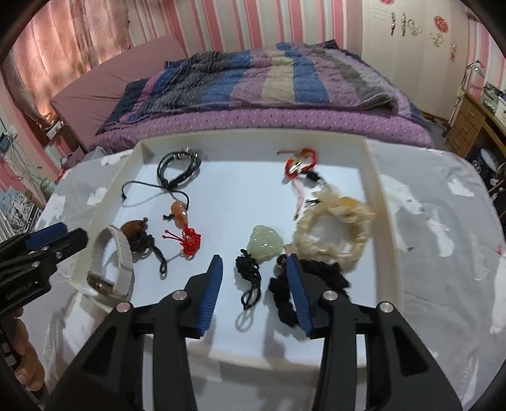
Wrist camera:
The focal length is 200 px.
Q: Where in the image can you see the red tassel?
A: (191,242)
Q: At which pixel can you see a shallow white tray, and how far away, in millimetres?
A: (375,177), 179 millimeters
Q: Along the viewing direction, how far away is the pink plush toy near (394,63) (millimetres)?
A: Not in the image
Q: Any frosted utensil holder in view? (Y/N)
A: N
